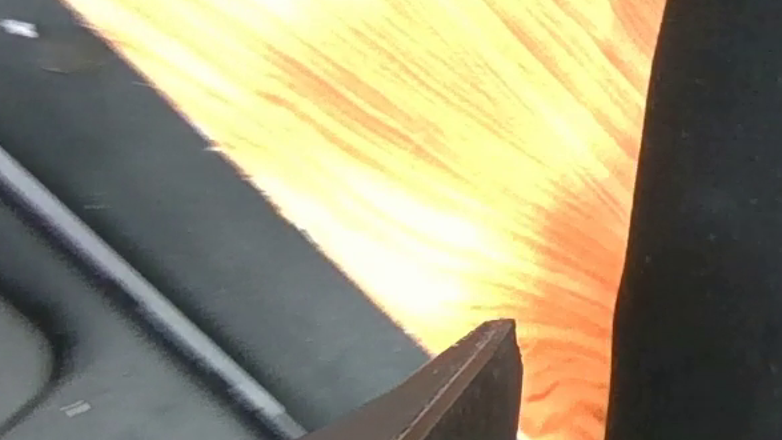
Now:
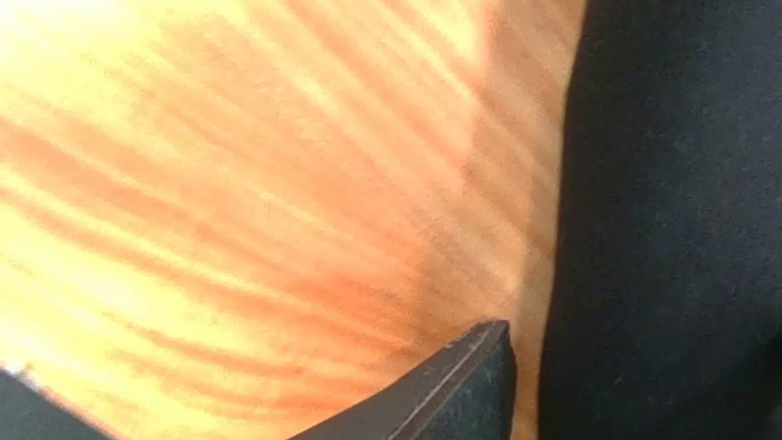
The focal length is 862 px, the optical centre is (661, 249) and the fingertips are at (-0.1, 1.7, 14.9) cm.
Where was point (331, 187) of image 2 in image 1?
[503, 125]
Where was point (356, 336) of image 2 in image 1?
[514, 235]
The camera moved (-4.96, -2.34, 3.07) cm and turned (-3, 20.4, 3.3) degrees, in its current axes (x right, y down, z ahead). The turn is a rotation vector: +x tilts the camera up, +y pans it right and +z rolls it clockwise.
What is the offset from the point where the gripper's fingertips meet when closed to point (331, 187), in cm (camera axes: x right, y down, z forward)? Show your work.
In image 1: (503, 125)
Lens distortion: small
Without the rotation = (503, 125) rotated by (3, -20.4, -3.3) degrees = (134, 77)
Parallax in x = 134 - 331 = -197 px
Pixels from centre = 134 - 661 = -527 px
Depth = (focal length * move right - pixels from centre * move ahead) / parallax = (862 * (-4.96) - (-527) * 3.07) / (-197) = (-4275.52 - (-1617.89)) / (-197) = -2657.63 / (-197) = 13.5 cm
Right of the camera = (x - centre x) * depth / focal length = (331 - 661) * 13.5 / 862 = -5.2 cm
Down from the camera = (y - centre y) * depth / focal length = (187 - 249) * 13.5 / 862 = -1.0 cm
Offset = (right, down, depth) - fingertips = (-5.2, -1.0, 13.5) - (-0.1, 1.7, 14.9) = (-5.1, -2.7, -1.4) cm
Between the fingers? no
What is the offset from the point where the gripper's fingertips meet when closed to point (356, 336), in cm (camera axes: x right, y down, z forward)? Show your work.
In image 1: (514, 235)
Lens distortion: small
Without the rotation = (514, 235) rotated by (3, -20.4, -3.3) degrees = (159, 204)
Parallax in x = 159 - 356 = -197 px
Pixels from centre = 159 - 661 = -502 px
Depth = (focal length * move right - pixels from centre * move ahead) / parallax = (862 * (-4.96) - (-502) * 3.07) / (-197) = (-4275.52 - (-1541.14)) / (-197) = -2734.38 / (-197) = 13.9 cm
Right of the camera = (x - centre x) * depth / focal length = (356 - 661) * 13.9 / 862 = -4.9 cm
Down from the camera = (y - centre y) * depth / focal length = (336 - 249) * 13.9 / 862 = 1.4 cm
Offset = (right, down, depth) - fingertips = (-4.9, 1.4, 13.9) - (-0.1, 1.7, 14.9) = (-4.8, -0.3, -1.0) cm
Between the fingers? maybe
